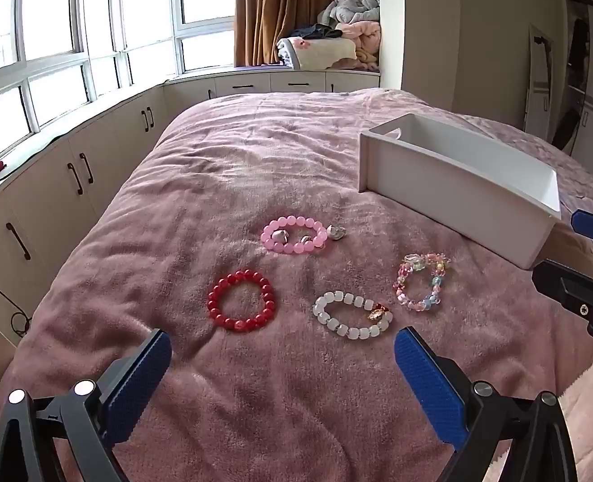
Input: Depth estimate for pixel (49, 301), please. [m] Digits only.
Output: 0.225
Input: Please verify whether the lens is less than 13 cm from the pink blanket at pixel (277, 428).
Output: no
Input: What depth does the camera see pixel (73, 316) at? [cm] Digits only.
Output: 21.0
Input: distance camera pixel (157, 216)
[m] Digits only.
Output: 0.348
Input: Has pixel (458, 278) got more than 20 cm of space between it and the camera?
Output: yes
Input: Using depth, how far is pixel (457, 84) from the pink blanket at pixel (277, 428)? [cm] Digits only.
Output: 194.5
